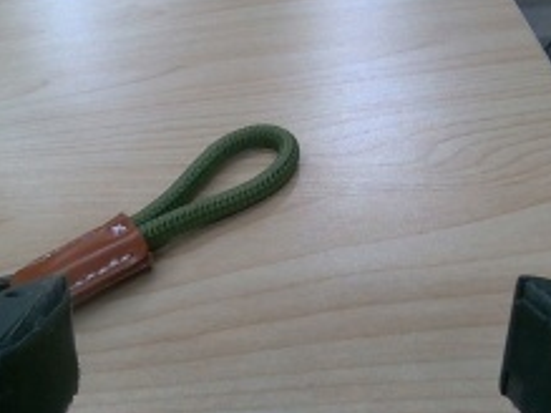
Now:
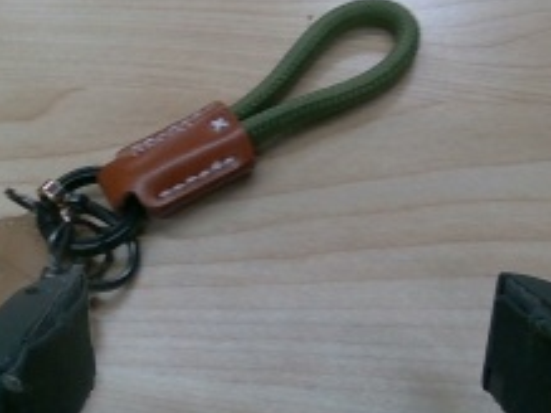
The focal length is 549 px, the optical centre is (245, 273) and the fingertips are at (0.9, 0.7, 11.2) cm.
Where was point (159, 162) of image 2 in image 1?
[62, 264]
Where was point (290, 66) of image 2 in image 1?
[186, 181]
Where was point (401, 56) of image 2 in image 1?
[282, 163]
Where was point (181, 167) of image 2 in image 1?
[82, 266]
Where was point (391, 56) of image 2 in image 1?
[274, 164]
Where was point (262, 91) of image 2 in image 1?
[162, 202]
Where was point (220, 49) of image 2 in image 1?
[133, 177]
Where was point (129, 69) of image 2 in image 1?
[54, 199]
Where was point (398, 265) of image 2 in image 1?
[283, 336]
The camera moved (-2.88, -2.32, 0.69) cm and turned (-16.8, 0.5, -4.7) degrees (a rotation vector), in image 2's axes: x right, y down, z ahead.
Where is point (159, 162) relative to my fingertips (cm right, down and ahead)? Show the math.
In image 1: (62, 264)
Lens distortion: small
Corrected for the turn = (62, 264) rotated by (16.8, -0.5, 4.7) degrees = (55, 81)
Shift in x = 55 - 159 = -104 px
Pixels from centre = 55 - 245 = -190 px
Depth = (focal length * move right - pixels from centre * move ahead) / shift = (549 * (-2.88) - (-190) * 0.69) / (-104) = (-1581.12 - (-131.1)) / (-104) = -1450.02 / (-104) = 13.9 cm
Right of the camera = (x - centre x) * depth / focal length = (159 - 245) * 13.9 / 549 = -2.2 cm
Down from the camera = (y - centre y) * depth / focal length = (162 - 273) * 13.9 / 549 = -2.8 cm
Offset = (right, down, depth) - fingertips = (-2.2, -2.8, 13.9) - (0.9, 0.7, 11.2) = (-3.1, -3.5, 2.7) cm
Between the fingers? no
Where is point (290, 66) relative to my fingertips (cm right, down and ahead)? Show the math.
In image 1: (186, 181)
Lens distortion: small
Corrected for the turn = (186, 181) rotated by (16.8, -0.5, 4.7) degrees = (191, -4)
Shift in x = 191 - 290 = -99 px
Pixels from centre = 191 - 245 = -54 px
Depth = (focal length * move right - pixels from centre * move ahead) / shift = (549 * (-2.88) - (-54) * 0.69) / (-99) = (-1581.12 - (-37.26)) / (-99) = -1543.86 / (-99) = 15.6 cm
Right of the camera = (x - centre x) * depth / focal length = (290 - 245) * 15.6 / 549 = 1.3 cm
Down from the camera = (y - centre y) * depth / focal length = (66 - 273) * 15.6 / 549 = -5.9 cm
Offset = (right, down, depth) - fingertips = (1.3, -5.9, 15.6) - (0.9, 0.7, 11.2) = (0.4, -6.6, 4.4) cm
Between the fingers? no
